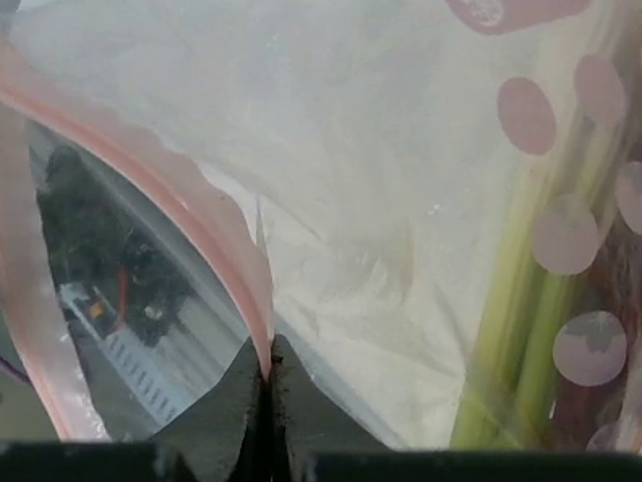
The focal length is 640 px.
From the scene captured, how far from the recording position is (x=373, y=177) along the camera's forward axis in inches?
14.17

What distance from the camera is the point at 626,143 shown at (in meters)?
0.32

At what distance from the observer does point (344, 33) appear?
1.263 feet

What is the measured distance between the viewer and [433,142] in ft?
1.16

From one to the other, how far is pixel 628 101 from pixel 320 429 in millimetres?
287

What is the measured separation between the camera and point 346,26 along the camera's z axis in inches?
15.21

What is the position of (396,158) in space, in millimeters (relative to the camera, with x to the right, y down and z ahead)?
(41, -45, 359)

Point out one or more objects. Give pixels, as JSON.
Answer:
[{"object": "stalk", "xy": [519, 351]}, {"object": "pink zipper", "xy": [4, 205]}]

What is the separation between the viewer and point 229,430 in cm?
8.8

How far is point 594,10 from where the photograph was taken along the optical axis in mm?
334

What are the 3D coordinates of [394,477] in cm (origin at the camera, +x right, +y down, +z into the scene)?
(0.5, 1.5, 3.9)

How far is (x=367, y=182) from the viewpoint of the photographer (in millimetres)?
360
